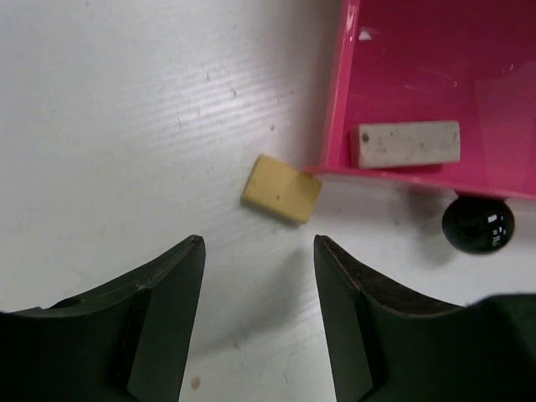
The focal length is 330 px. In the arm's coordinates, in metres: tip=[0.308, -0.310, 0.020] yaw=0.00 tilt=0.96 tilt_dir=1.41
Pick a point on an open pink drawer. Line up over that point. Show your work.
Open pink drawer: pixel (419, 67)
Spot straight below the gripper: (254, 240)
Error right in the image: about 0.089 m
Error up in the image: about 0.091 m
Image right, in the arm's axes = (cos(yaw), sin(yaw)) = (cos(0.00), sin(0.00)) = (1.000, 0.000)
Image up, in the arm's axes = (-sin(yaw), cos(yaw)) = (0.000, 1.000)
Move = error right * image right + error up * image up = 0.089 * (1.000, 0.000) + 0.091 * (0.000, 1.000) = (0.089, 0.091) m
Goal = tip + move = (0.308, -0.310) + (0.089, 0.091) = (0.397, -0.219) m
Distance to move = sqrt(0.089^2 + 0.091^2) = 0.127 m
Lined up before moving (within 0.02 m)? 0.127 >= 0.02, so no
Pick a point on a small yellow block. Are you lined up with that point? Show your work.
Small yellow block: pixel (280, 190)
Spot straight below the gripper: (254, 240)
Error right in the image: about 0.010 m
Error up in the image: about 0.023 m
Image right, in the arm's axes = (cos(yaw), sin(yaw)) = (cos(0.00), sin(0.00)) = (1.000, 0.000)
Image up, in the arm's axes = (-sin(yaw), cos(yaw)) = (0.000, 1.000)
Move = error right * image right + error up * image up = 0.010 * (1.000, 0.000) + 0.023 * (0.000, 1.000) = (0.010, 0.023) m
Goal = tip + move = (0.308, -0.310) + (0.010, 0.023) = (0.318, -0.287) m
Distance to move = sqrt(0.010^2 + 0.023^2) = 0.025 m
Lined up (within 0.02 m)? 0.025 >= 0.02, so no
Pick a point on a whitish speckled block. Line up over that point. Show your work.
Whitish speckled block: pixel (406, 142)
Spot straight below the gripper: (254, 240)
Error right in the image: about 0.070 m
Error up in the image: about 0.046 m
Image right, in the arm's axes = (cos(yaw), sin(yaw)) = (cos(0.00), sin(0.00)) = (1.000, 0.000)
Image up, in the arm's axes = (-sin(yaw), cos(yaw)) = (0.000, 1.000)
Move = error right * image right + error up * image up = 0.070 * (1.000, 0.000) + 0.046 * (0.000, 1.000) = (0.070, 0.046) m
Goal = tip + move = (0.308, -0.310) + (0.070, 0.046) = (0.378, -0.264) m
Distance to move = sqrt(0.070^2 + 0.046^2) = 0.084 m
Lined up before moving (within 0.02 m)? 0.084 >= 0.02, so no
